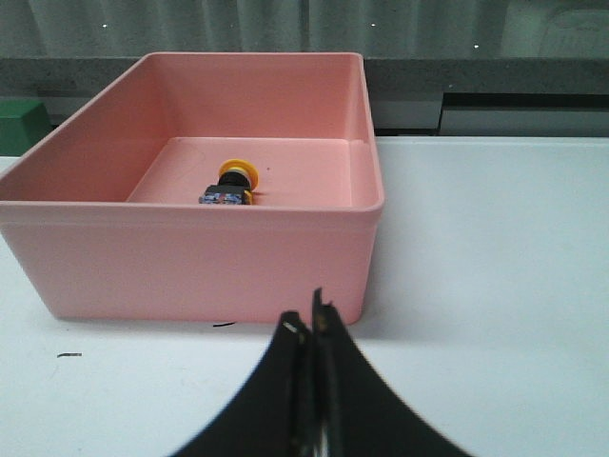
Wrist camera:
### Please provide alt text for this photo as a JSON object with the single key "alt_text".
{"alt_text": "A pink bin holding a small black and yellow object stands on a white surface, with dark gripper tips in the foreground."}

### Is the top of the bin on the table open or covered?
The top of the bin is open.

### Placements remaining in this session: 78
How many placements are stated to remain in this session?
There are 78 placements remaining in this session.

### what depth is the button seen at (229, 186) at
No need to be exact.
41 centimeters

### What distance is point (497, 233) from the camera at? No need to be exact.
41 centimeters

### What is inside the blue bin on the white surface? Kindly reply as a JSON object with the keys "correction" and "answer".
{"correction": "The bin is pink, not blue.", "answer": "It contains a small object with a round yellow top and black parts."}

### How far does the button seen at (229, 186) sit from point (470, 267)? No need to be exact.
21 centimeters

